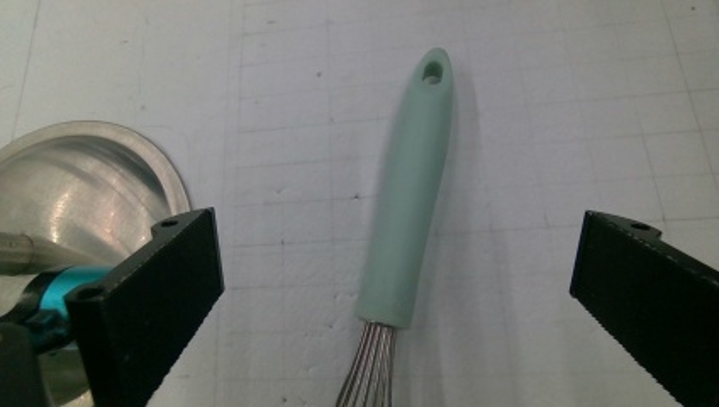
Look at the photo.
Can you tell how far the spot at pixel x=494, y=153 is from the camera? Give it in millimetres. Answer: 171 millimetres
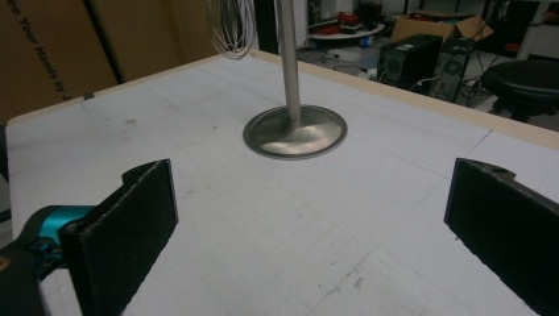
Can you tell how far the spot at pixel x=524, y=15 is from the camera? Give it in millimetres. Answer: 1764 millimetres
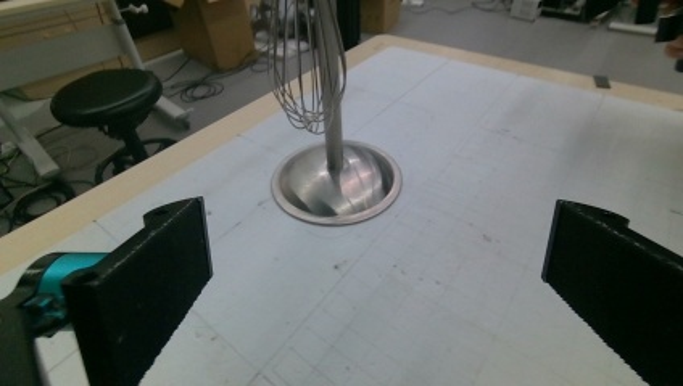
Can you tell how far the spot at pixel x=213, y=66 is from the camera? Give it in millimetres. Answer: 2191 millimetres
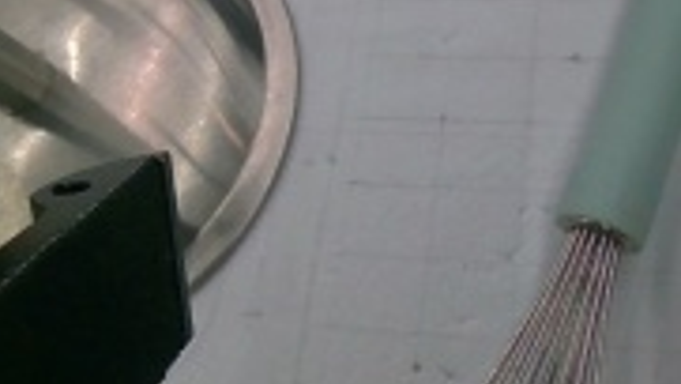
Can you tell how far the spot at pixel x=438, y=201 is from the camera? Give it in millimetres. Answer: 219 millimetres
